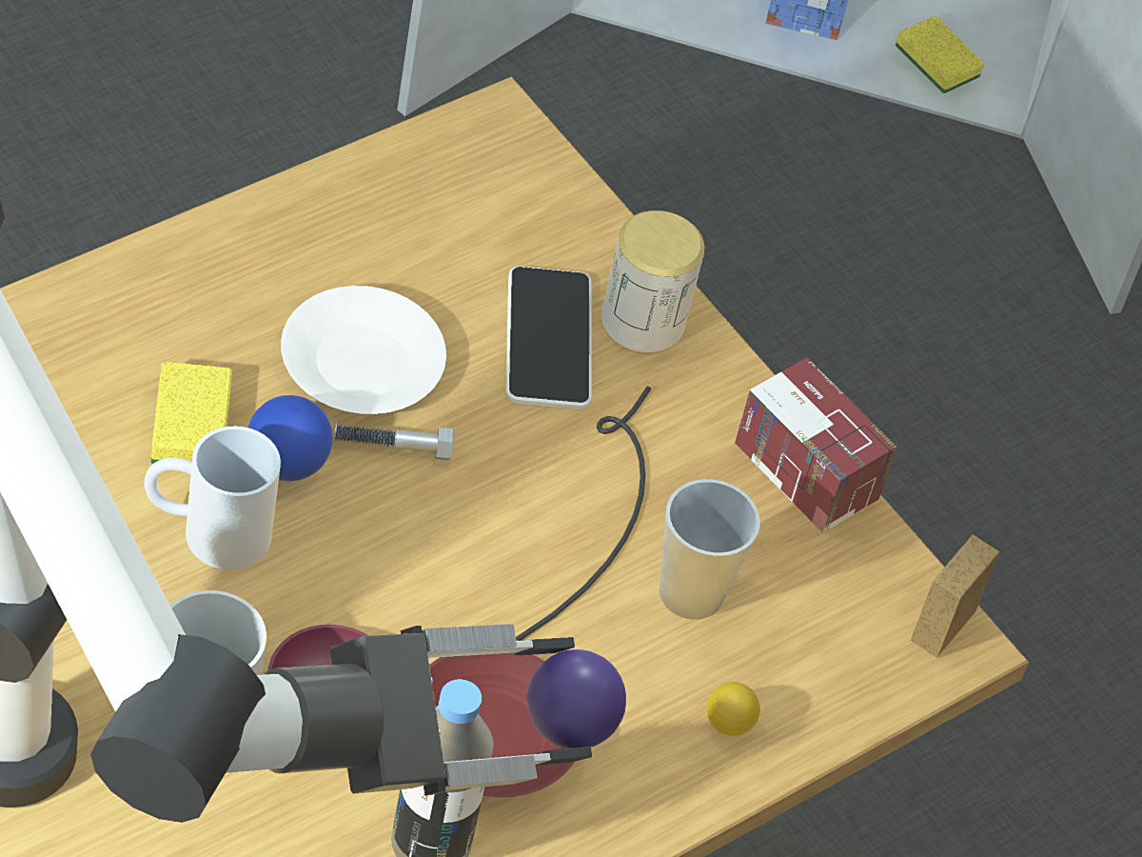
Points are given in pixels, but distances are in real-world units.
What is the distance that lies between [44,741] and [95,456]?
12.23 inches

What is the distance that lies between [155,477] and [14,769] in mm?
279

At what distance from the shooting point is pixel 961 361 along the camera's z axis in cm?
409.5

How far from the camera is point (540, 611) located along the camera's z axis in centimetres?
278.1

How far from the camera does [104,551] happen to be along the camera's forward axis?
209.2 centimetres

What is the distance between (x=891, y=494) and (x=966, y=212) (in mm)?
470

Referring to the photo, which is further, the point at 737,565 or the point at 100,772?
the point at 737,565

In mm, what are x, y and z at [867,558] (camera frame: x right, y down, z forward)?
(248, 109, 2863)

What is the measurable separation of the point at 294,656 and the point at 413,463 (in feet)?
0.759

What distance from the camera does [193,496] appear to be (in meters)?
2.719

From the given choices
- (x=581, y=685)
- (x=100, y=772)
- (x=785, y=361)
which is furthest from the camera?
(x=785, y=361)

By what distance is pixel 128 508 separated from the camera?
2788 mm

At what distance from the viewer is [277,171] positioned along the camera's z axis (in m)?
4.129

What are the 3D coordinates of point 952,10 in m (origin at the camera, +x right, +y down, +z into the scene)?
(0.498, -0.545, 4.463)

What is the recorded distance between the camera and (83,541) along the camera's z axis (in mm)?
2093

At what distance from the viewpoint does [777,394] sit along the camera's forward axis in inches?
112.70
